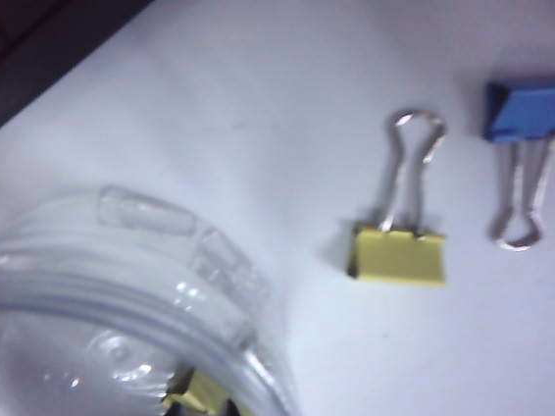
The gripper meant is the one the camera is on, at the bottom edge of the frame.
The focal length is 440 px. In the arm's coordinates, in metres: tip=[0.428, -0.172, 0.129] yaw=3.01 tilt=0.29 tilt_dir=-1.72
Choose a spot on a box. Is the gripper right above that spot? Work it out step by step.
Box: pixel (125, 295)
Where the gripper would land: (218, 331)
Gap right in the picture ≈ -0.028 m
Gap up in the picture ≈ 0.012 m
Picture right, in the arm's axes = (cos(yaw), sin(yaw)) = (cos(3.01), sin(3.01)) = (-0.991, 0.131)
Picture up, in the arm's axes = (-sin(yaw), cos(yaw)) = (-0.131, -0.991)
Move = gap right × picture right + gap up × picture up = -0.028 × (-0.991, 0.131) + 0.012 × (-0.131, -0.991) = (0.026, -0.016) m
New position = tip + move = (0.428, -0.172) + (0.026, -0.016) = (0.454, -0.188) m
Length of the move = √(0.026² + (-0.016)²) = 0.031 m
Lined up (within 0.02 m)? 0.031 ≥ 0.02, so no
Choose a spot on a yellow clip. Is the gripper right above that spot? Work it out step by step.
Yellow clip: pixel (194, 393)
Where the gripper would land: (218, 331)
Gap right in the picture ≈ -0.008 m
Gap up in the picture ≈ -0.019 m
Picture right, in the arm's axes = (cos(yaw), sin(yaw)) = (cos(3.01), sin(3.01)) = (-0.991, 0.131)
Picture up, in the arm's axes = (-sin(yaw), cos(yaw)) = (-0.131, -0.991)
Move = gap right × picture right + gap up × picture up = -0.008 × (-0.991, 0.131) + (-0.019) × (-0.131, -0.991) = (0.010, 0.018) m
New position = tip + move = (0.428, -0.172) + (0.010, 0.018) = (0.438, -0.154) m
Length of the move = √(0.010² + 0.018²) = 0.021 m
Lined up (within 0.02 m)? 0.021 ≥ 0.02, so no
